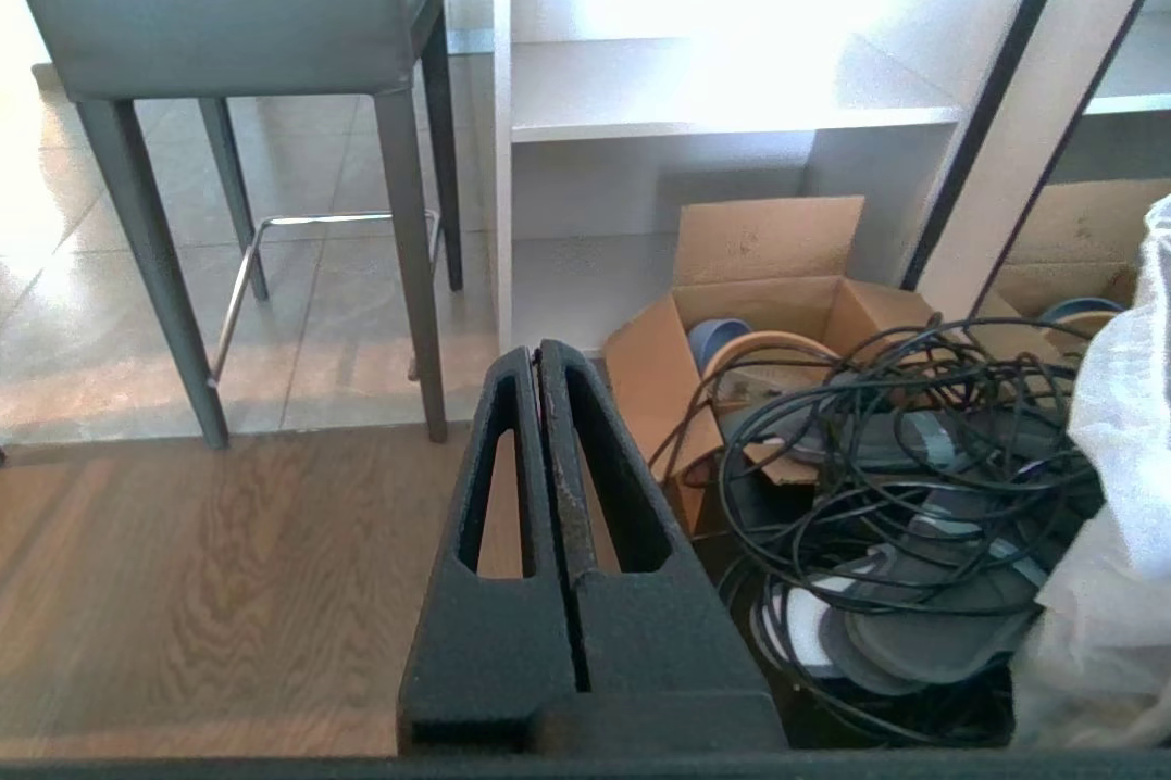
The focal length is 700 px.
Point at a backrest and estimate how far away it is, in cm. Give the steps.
Pixel: (140, 48)
Endpoints: (49, 49), (414, 49)
Apparent size = 414 - 49 = 365 px
True size ≈ 37.1 cm
Depth = focal length × true size / apparent size = 700 × 37.1 / 365 = 71.2 cm
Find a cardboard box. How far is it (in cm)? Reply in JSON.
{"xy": [1073, 251], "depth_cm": 94.2}
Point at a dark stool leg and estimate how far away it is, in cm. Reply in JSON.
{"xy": [107, 115], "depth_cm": 75.6}
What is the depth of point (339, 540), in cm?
93.8
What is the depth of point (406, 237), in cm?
84.3
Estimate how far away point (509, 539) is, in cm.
92.6
